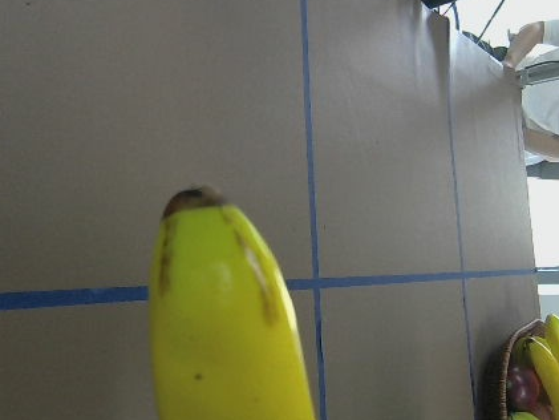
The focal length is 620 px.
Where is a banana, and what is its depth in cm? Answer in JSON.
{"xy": [233, 398], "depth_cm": 13.3}
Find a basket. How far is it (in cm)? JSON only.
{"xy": [495, 418], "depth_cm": 88.6}
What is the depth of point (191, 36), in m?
0.507
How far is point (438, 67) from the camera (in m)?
0.920
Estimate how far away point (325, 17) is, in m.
0.680
